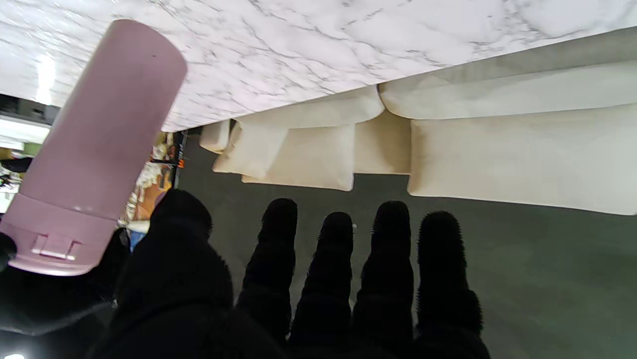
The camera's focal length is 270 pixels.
Point column 233, row 176 or point column 47, row 256: which one is nearer the camera?
[a] point column 47, row 256 [b] point column 233, row 176
=> [a] point column 47, row 256
Tell me if point column 520, row 109 is farther away than point column 444, row 33.
[a] Yes [b] No
=> [a] Yes
Along the optical axis, what's the offset from point column 618, row 44 to point column 245, row 130?
[a] 0.42 m [b] 0.82 m
=> [a] 0.42 m
Measure point column 478, row 98 to point column 233, row 176, straight line.
[a] 0.88 m [b] 0.62 m
=> [b] 0.62 m
Is point column 478, row 98 less than 0.3 m from the camera?
[a] Yes [b] No
=> [b] No
